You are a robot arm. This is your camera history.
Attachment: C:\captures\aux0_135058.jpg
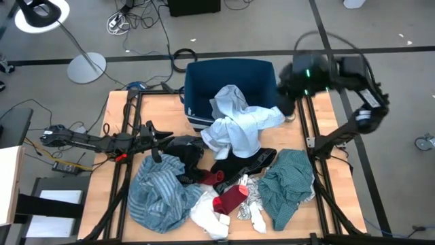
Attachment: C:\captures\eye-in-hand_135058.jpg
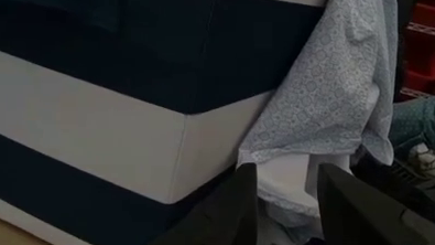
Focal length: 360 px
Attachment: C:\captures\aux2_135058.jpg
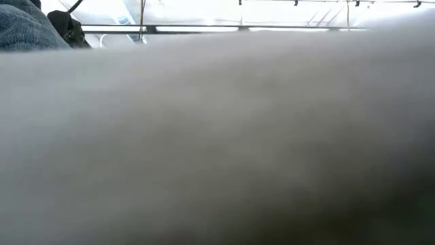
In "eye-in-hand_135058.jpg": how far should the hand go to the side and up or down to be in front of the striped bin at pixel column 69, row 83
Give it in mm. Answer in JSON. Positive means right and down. {"right_mm": -119, "down_mm": -5}
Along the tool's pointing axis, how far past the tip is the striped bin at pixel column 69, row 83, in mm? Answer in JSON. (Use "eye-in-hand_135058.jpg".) {"value_mm": 102}
